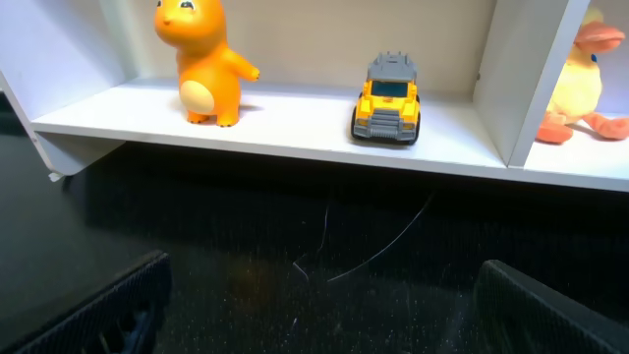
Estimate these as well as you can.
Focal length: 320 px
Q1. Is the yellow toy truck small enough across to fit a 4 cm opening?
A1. no

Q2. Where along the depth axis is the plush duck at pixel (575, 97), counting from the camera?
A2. 29.8 cm

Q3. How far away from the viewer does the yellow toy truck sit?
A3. 28.0 cm

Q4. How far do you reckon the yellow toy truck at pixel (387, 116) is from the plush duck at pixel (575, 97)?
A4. 18.5 cm

